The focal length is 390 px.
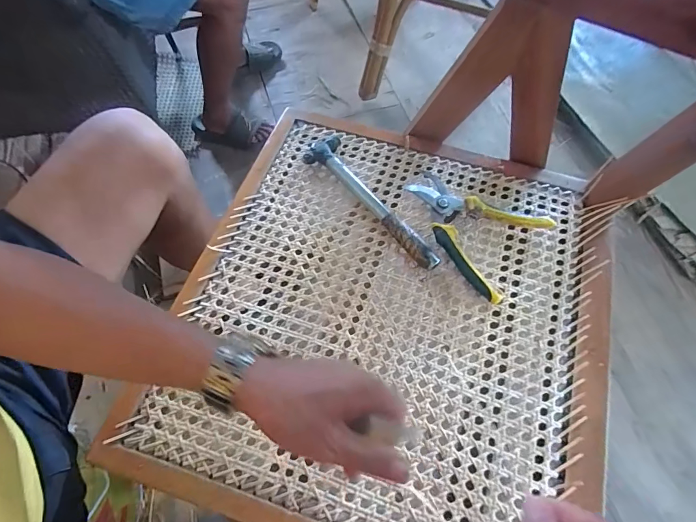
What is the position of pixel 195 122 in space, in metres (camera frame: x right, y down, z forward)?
(-0.460, -0.416, 1.163)

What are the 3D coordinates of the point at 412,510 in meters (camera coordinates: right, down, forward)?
(0.060, 0.231, 0.358)

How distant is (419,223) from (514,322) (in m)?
0.162

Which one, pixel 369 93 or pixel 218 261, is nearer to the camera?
pixel 218 261

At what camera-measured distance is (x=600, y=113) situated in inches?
43.54

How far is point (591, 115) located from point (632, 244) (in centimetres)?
39.5

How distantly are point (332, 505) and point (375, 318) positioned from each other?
18.5 cm

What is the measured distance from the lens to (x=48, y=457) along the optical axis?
0.355 meters

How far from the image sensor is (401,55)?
1.309 meters

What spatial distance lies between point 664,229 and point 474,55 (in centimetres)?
86.8

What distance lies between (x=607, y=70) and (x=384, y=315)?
123.6cm

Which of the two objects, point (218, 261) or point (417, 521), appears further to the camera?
point (218, 261)

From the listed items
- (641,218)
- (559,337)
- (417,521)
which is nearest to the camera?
(417,521)

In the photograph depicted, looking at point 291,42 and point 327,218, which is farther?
point 291,42

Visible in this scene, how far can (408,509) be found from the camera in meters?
0.358

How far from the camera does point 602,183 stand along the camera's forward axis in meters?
0.491

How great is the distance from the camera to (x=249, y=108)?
116.3 cm

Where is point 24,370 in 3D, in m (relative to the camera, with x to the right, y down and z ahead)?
(-0.334, 0.113, 0.400)

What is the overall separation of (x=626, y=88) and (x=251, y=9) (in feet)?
4.116

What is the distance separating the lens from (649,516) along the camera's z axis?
721 mm

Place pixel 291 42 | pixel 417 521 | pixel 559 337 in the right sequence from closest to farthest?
pixel 417 521 → pixel 559 337 → pixel 291 42

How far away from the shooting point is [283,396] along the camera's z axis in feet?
0.885

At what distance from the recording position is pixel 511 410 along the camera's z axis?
398mm
